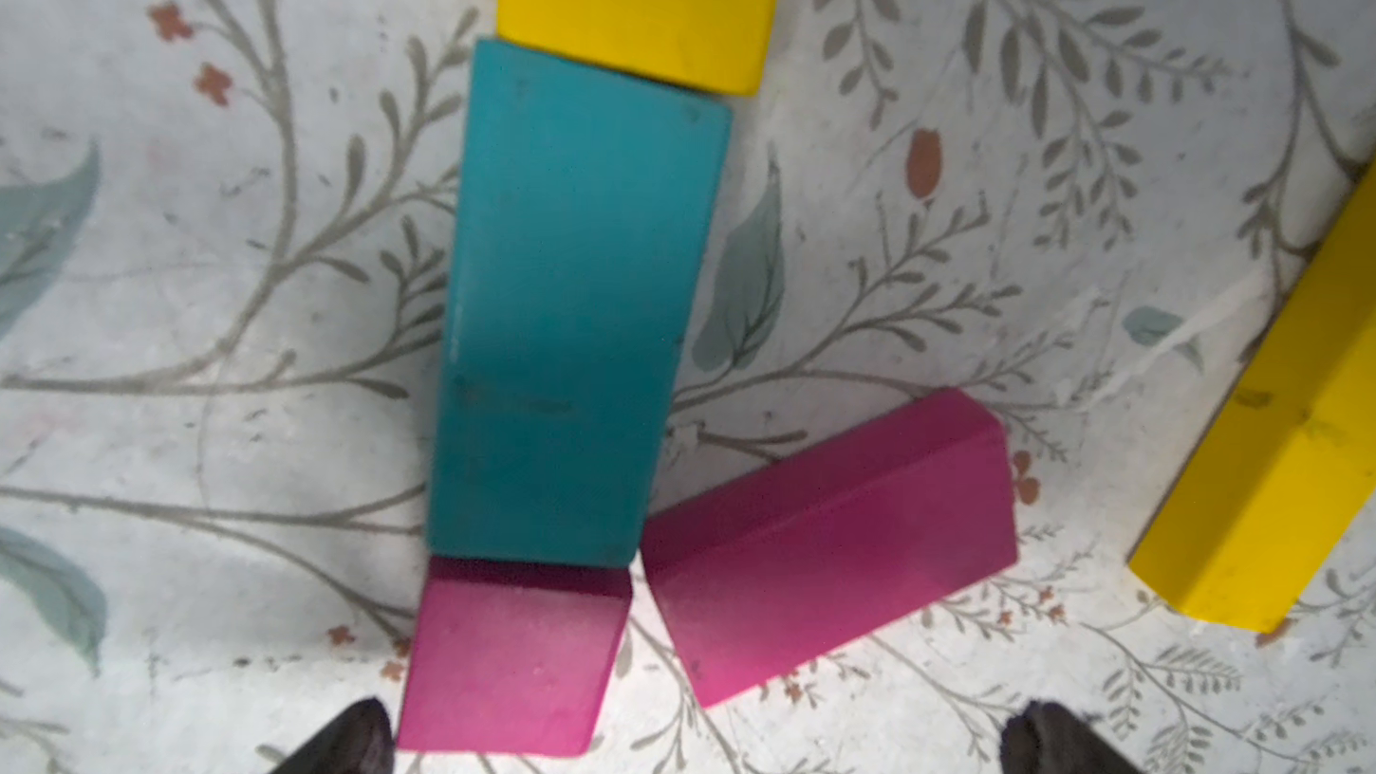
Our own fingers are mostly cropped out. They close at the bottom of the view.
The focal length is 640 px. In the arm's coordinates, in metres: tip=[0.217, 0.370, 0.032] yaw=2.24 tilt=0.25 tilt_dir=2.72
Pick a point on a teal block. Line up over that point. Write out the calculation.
Teal block: pixel (594, 150)
Spot straight below the gripper: (709, 690)
Offset right in the picture ~ -0.014 m
Offset up in the picture ~ 0.077 m
Picture right, in the arm's axes = (cos(yaw), sin(yaw)) = (cos(2.24), sin(2.24)) = (-0.620, 0.784)
Picture up, in the arm's axes = (-sin(yaw), cos(yaw)) = (-0.784, -0.620)
Move = offset right * picture right + offset up * picture up = -0.014 * (-0.620, 0.784) + 0.077 * (-0.784, -0.620) = (-0.052, -0.059) m
Target = tip + move = (0.217, 0.370) + (-0.052, -0.059) = (0.165, 0.311) m
Length of the move = sqrt((-0.052)**2 + (-0.059)**2) = 0.079 m
Lined up already (within 0.02 m)? 0.079 >= 0.02, so no
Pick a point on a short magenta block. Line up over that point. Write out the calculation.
Short magenta block: pixel (790, 561)
Spot straight below the gripper: (709, 690)
Offset right in the picture ~ 0.013 m
Offset up in the picture ~ 0.021 m
Picture right, in the arm's axes = (cos(yaw), sin(yaw)) = (cos(2.24), sin(2.24)) = (-0.620, 0.784)
Picture up, in the arm's axes = (-sin(yaw), cos(yaw)) = (-0.784, -0.620)
Move = offset right * picture right + offset up * picture up = 0.013 * (-0.620, 0.784) + 0.021 * (-0.784, -0.620) = (-0.025, -0.003) m
Target = tip + move = (0.217, 0.370) + (-0.025, -0.003) = (0.192, 0.367) m
Length of the move = sqrt((-0.025)**2 + (-0.003)**2) = 0.025 m
Lined up already (within 0.02 m)? 0.025 >= 0.02, so no
